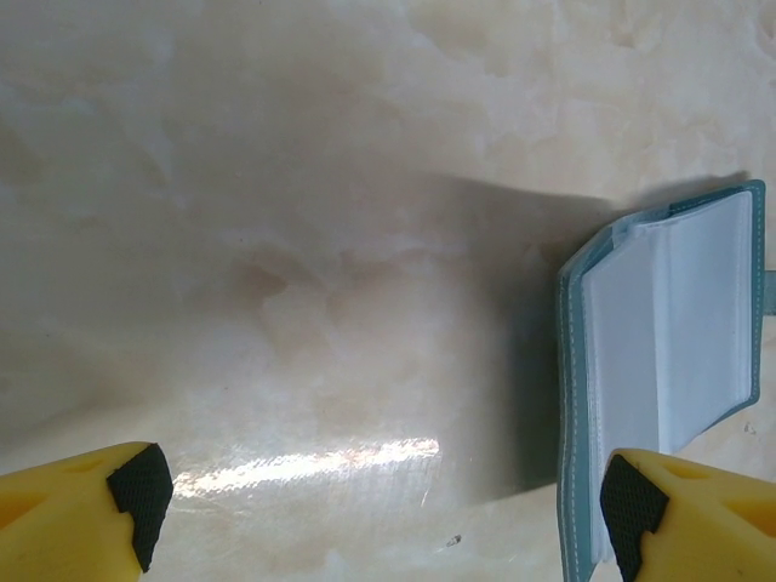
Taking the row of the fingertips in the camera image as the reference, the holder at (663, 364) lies above it.
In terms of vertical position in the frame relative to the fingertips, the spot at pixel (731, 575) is further down.
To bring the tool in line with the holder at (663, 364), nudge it right.
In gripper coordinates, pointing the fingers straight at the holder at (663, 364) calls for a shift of 10.7 centimetres to the right and 3.1 centimetres down.
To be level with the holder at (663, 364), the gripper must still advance 8.2 centimetres.
